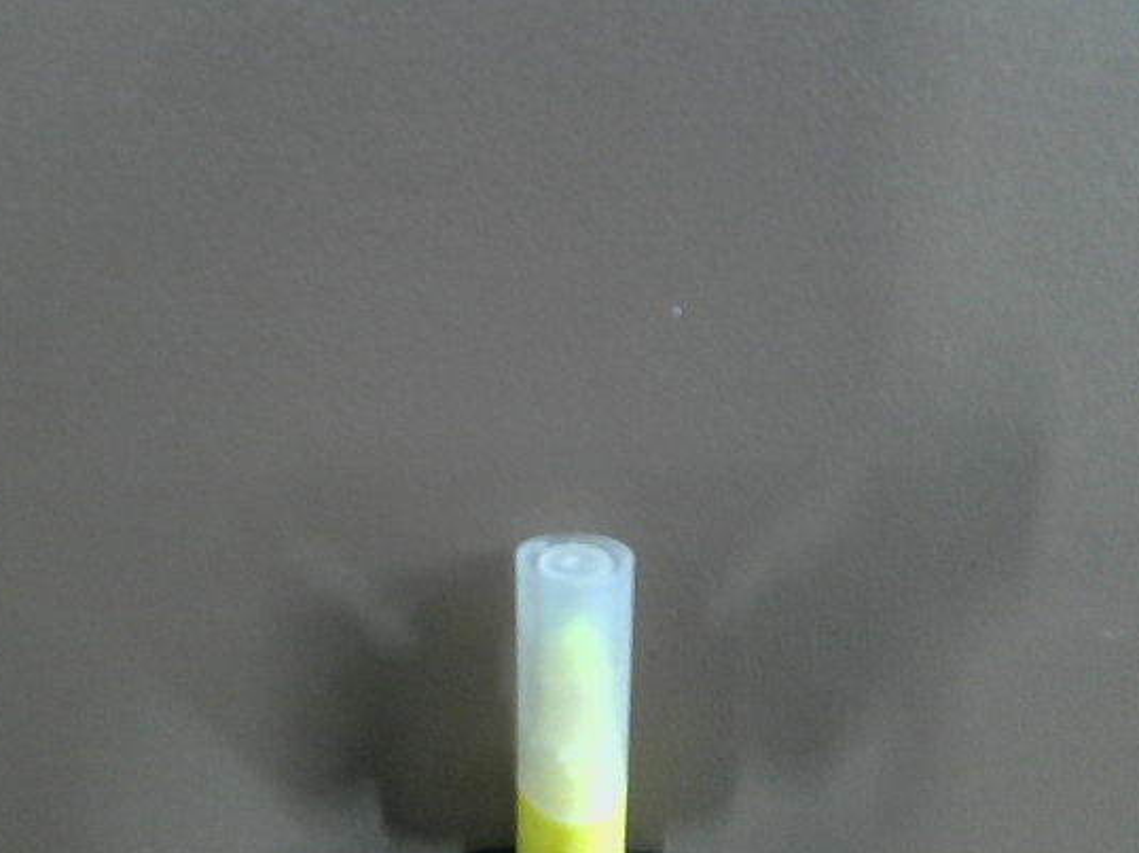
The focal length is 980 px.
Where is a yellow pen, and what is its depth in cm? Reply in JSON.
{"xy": [572, 576], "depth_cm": 12.7}
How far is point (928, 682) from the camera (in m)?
0.149
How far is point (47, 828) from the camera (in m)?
0.147
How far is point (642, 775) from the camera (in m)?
0.151
